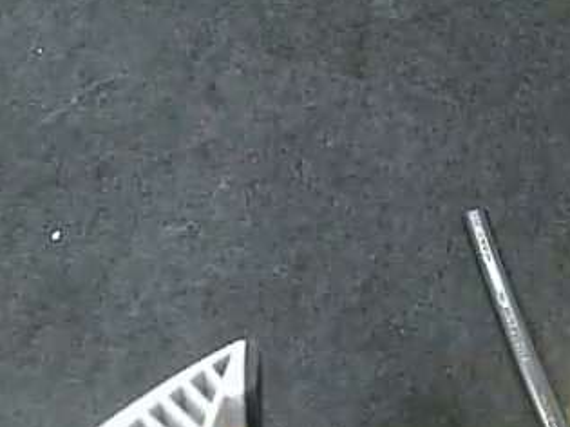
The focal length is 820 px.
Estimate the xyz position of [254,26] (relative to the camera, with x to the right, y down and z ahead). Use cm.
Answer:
(-0.8, -4.7, 20.9)

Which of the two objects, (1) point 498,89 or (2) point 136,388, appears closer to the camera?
(2) point 136,388

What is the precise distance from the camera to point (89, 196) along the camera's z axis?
0.634ft

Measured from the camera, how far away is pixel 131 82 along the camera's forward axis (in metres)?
0.20

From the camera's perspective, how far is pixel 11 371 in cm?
17.8

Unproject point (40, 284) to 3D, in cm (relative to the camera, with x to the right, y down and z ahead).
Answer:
(-5.5, 1.6, 18.6)

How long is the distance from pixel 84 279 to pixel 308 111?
66mm

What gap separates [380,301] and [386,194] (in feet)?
0.09

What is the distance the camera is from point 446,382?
0.17 m

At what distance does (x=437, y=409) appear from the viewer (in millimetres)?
173

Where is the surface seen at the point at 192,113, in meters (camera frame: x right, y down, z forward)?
(-0.022, -0.024, 0.201)

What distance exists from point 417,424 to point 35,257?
0.304ft

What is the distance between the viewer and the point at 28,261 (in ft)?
0.62

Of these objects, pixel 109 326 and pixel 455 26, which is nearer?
pixel 109 326

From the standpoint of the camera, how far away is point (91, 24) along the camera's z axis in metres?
0.21

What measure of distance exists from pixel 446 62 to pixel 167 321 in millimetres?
93

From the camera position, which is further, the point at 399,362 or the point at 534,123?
the point at 534,123

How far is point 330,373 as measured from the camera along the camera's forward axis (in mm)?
176

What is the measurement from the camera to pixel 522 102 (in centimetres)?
19.9

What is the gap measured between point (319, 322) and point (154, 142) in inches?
2.33

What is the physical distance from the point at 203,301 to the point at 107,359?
2.4 cm
